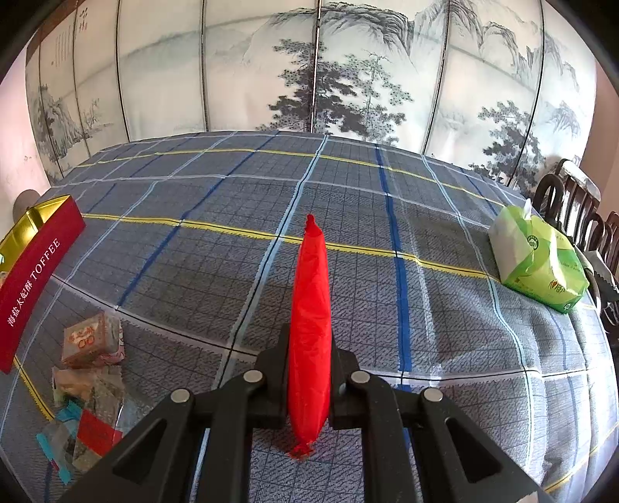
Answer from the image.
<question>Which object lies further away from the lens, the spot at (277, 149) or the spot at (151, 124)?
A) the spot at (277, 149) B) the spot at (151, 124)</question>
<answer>B)</answer>
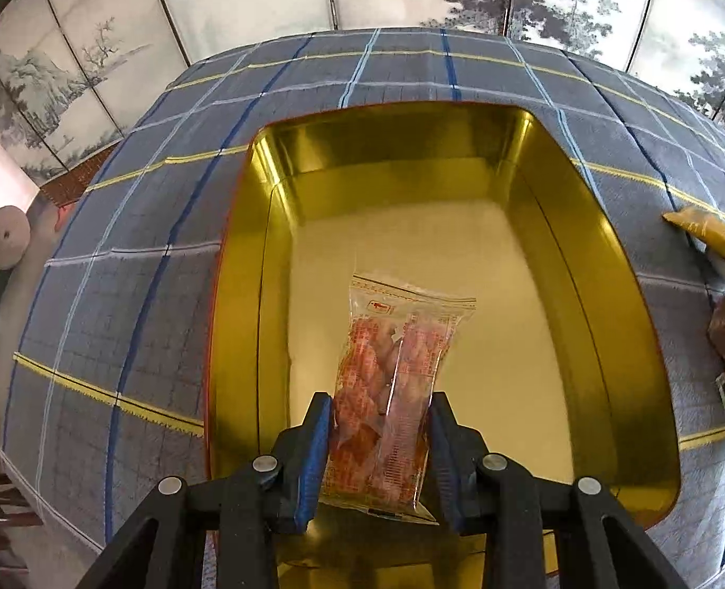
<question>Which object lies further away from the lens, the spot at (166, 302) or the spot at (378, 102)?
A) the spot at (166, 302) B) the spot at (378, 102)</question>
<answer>B)</answer>
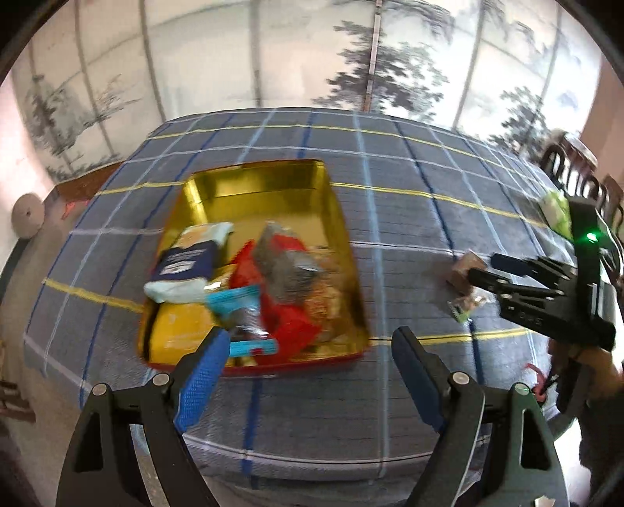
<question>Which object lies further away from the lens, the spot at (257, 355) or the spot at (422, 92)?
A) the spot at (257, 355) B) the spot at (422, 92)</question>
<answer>B)</answer>
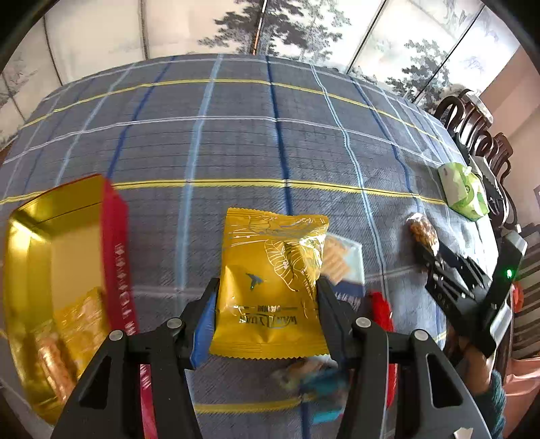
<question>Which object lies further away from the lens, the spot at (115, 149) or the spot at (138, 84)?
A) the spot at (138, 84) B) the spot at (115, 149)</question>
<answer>A)</answer>
